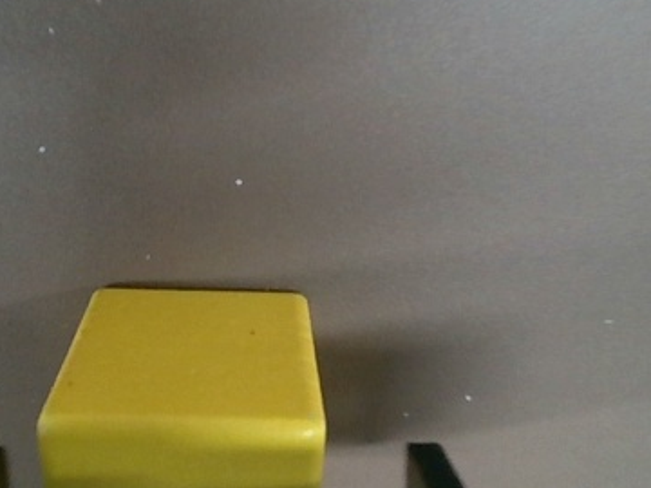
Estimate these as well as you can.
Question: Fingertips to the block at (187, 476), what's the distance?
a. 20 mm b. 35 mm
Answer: b

